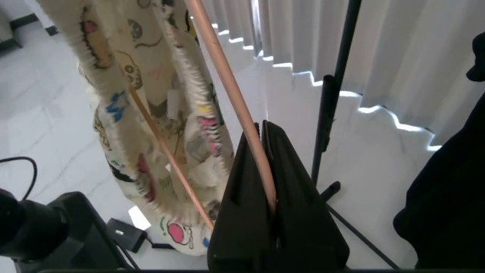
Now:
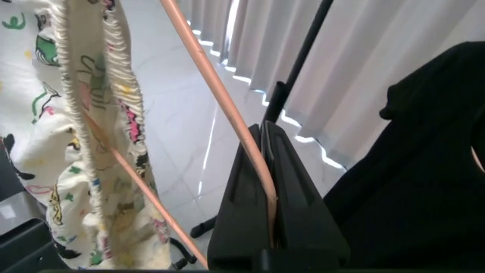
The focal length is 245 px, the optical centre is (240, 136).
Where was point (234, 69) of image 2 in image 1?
[272, 58]
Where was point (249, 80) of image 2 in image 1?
[290, 65]
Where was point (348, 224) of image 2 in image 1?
[455, 221]
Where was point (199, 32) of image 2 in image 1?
[227, 31]
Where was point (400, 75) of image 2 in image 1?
[481, 3]
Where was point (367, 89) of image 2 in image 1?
[435, 34]
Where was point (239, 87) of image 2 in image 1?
[281, 74]
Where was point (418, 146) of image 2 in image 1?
out of view
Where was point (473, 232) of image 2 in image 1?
out of view
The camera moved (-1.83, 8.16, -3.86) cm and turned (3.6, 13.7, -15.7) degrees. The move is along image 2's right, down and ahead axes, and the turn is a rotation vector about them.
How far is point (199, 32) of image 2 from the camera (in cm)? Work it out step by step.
Match in image 1: (227, 31)
Lens distortion: small
Without the rotation = (227, 31) rotated by (-3.6, -13.7, 15.7) degrees = (196, 38)
Shift in y = 38 - 32 = 6 px, too small to triangulate
Depth by eye ≈ 204.4 cm
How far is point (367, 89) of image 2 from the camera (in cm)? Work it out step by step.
Match in image 1: (435, 34)
Lens distortion: small
Without the rotation = (435, 34) rotated by (-3.6, -13.7, 15.7) degrees = (366, 105)
Shift in y = 105 - 89 = 16 px
Pixels from centre = 105 - 136 = -31 px
Depth = (focal length · move down - pixels from centre · move ahead) / shift = (245 · 8.16 - (-31) · (-3.86)) / 16 = (1999.2 - 119.66) / 16 = 1879.54 / 16 = 117.5 cm
